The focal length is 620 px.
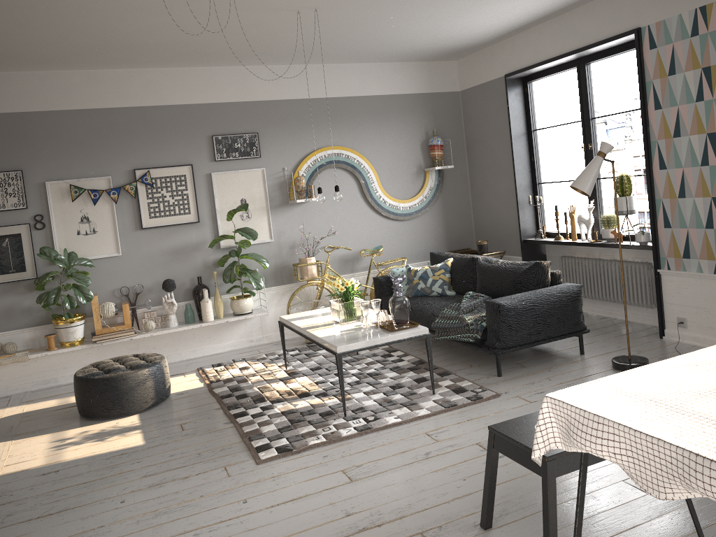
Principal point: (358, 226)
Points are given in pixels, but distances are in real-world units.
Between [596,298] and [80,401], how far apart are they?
15.9 ft

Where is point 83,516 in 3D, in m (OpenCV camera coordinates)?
(-1.44, 1.53, 3.25)

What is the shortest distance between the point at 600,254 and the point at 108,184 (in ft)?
16.3

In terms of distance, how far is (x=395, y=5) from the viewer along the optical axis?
16.5 feet

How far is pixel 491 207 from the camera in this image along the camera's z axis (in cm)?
739

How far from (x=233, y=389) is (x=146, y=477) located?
4.82 feet

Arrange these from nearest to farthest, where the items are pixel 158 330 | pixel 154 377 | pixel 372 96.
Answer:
pixel 154 377 < pixel 158 330 < pixel 372 96

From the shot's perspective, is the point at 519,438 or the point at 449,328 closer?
the point at 519,438

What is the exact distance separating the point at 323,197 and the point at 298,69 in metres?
2.48

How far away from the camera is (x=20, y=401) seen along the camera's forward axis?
5546mm

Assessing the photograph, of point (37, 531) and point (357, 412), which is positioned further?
point (357, 412)

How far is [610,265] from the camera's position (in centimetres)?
602

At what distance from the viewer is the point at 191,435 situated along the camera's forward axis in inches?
167

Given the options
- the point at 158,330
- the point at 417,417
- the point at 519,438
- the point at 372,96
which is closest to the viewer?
the point at 519,438

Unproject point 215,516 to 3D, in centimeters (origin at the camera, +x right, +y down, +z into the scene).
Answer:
(-71, 146, 310)

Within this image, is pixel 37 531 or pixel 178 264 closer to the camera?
pixel 37 531

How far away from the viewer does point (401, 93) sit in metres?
7.37

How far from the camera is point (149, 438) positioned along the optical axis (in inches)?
168

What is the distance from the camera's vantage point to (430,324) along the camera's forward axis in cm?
552

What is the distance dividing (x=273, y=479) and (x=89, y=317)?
342 centimetres

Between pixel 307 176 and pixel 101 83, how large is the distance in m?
2.28

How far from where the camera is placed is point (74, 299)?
5.67m

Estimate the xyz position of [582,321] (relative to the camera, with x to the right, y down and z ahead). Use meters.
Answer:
(1.81, 0.77, 5.01)
